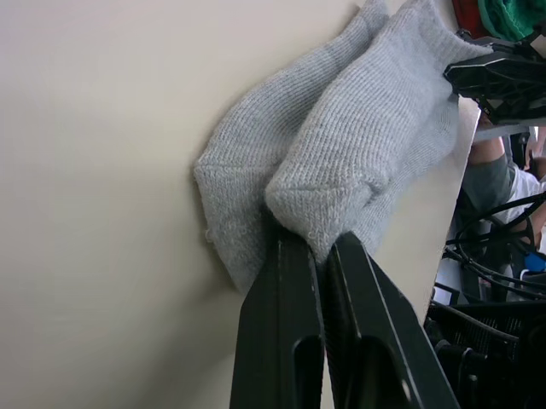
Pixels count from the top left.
(1) Can you estimate how far the spot at pixel (165, 346) is from the spot at pixel (184, 147)?
A: 1.5 inches B: 2.1 inches
Solution: B
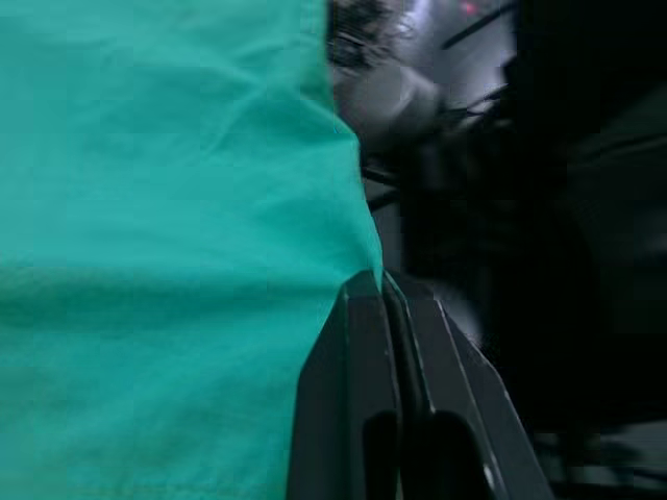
(2) Can you estimate how far the spot at pixel (388, 381) is from the spot at pixel (205, 160)?
A: 3.6 inches B: 2.1 inches C: 11.0 inches D: 6.3 inches
Solution: A
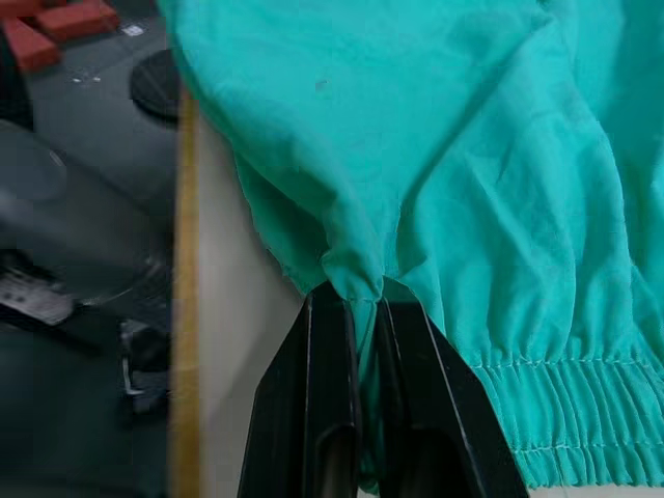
(3) Can you estimate how far the spot at pixel (267, 199) is from the spot at pixel (522, 314)?
A: 0.5 inches B: 0.9 inches C: 1.7 inches D: 3.0 inches
Solution: D
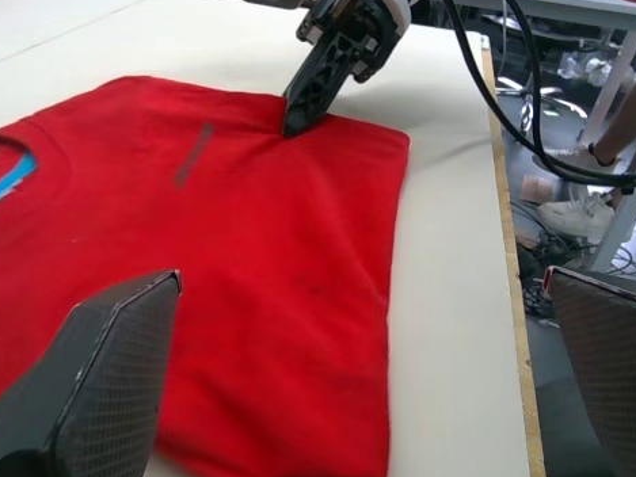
(4) Can you estimate how far the spot at pixel (354, 365) is from the spot at pixel (415, 464)?
A: 3.2 inches B: 1.5 inches
Solution: B
